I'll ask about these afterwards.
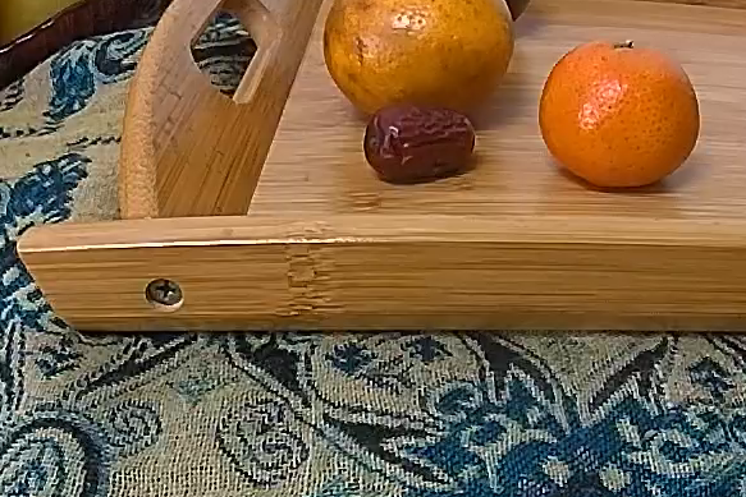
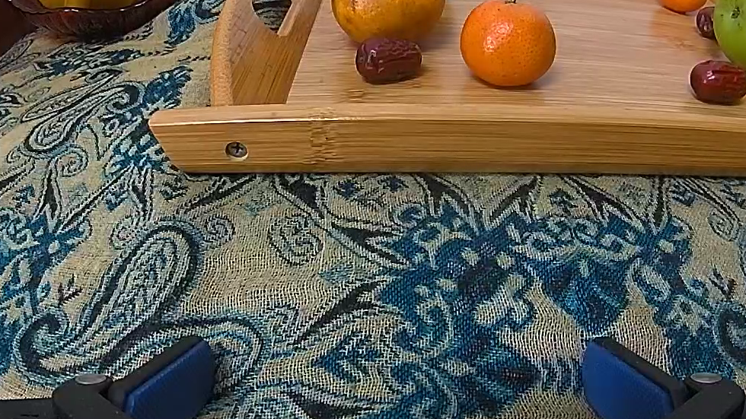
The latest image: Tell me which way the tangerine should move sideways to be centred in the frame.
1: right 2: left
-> 2
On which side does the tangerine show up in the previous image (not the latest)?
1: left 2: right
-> 2
